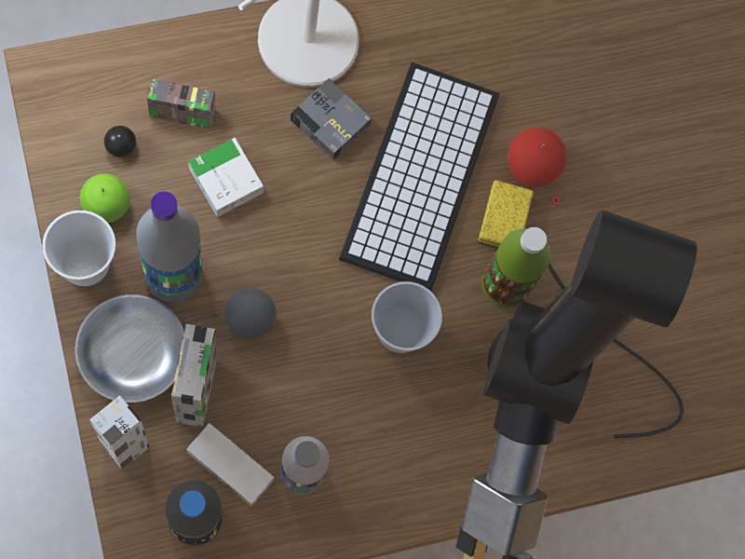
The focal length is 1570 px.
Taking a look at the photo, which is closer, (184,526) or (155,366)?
(184,526)

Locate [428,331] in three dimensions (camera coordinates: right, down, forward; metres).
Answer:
(0.073, 0.067, 2.048)

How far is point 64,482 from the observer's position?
103.67 inches

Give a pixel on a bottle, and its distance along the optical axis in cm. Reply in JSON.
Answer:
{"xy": [516, 266], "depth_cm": 195.0}

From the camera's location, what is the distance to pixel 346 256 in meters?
2.088

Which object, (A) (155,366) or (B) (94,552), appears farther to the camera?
(B) (94,552)

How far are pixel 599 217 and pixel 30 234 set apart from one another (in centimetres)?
150.0

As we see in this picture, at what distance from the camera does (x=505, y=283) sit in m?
2.006

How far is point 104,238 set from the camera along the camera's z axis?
203.6 cm

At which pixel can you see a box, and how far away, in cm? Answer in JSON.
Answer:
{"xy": [331, 118], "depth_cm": 212.3}

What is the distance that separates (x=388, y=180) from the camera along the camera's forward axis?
2.121 meters

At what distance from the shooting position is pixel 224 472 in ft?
6.503

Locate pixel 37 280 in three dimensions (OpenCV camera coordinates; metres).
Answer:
(-0.580, 0.002, 2.721)

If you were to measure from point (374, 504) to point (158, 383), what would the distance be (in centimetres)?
31.8

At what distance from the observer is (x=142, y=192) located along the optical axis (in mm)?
2102

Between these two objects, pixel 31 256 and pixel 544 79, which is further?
pixel 31 256

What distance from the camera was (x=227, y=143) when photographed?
2.098m

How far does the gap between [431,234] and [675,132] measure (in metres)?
0.383

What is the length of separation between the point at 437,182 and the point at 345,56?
220mm
